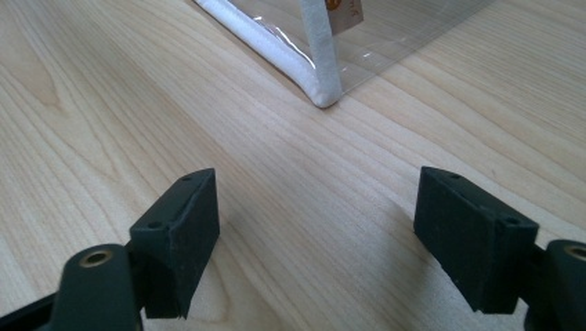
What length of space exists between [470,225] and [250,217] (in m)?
0.067

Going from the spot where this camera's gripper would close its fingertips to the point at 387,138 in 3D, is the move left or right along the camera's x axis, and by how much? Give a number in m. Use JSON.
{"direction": "right", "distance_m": 0.030}

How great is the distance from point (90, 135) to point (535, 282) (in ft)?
0.492

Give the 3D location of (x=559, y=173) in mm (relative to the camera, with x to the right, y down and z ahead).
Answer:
(103, 3, 115)

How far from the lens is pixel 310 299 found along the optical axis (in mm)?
92

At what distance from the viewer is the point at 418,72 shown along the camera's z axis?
14.3 cm

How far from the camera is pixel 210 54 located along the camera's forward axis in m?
0.149

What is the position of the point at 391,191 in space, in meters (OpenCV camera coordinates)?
(0.037, 0.009, 0.111)

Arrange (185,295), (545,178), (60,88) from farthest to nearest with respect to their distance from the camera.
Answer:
(60,88) → (545,178) → (185,295)

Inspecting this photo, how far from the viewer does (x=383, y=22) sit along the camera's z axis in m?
0.161

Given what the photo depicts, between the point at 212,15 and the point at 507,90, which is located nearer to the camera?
the point at 507,90

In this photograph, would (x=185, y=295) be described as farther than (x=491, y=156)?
No

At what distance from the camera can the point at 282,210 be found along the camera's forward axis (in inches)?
4.22

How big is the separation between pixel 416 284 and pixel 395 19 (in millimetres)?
137

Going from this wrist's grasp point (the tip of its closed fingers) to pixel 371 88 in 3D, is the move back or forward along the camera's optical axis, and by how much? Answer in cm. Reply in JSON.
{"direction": "forward", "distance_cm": 2.5}

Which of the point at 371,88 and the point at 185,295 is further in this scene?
the point at 371,88

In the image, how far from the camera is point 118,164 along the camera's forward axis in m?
0.116

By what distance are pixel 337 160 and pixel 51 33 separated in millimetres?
164

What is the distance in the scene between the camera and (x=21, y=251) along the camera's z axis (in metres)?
0.100

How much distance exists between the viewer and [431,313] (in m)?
0.090

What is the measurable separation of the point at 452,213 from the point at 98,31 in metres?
0.185

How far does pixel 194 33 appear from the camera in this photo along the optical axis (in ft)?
0.515

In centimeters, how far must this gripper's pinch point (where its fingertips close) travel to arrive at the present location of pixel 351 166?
1.6

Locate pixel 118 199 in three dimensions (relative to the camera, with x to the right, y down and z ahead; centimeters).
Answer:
(-6.4, 1.2, 10.9)

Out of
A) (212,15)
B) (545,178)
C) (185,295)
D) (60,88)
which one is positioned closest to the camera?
(185,295)

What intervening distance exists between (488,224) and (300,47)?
0.119 meters

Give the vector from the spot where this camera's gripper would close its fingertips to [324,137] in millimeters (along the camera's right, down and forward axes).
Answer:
(4, -18, 11)
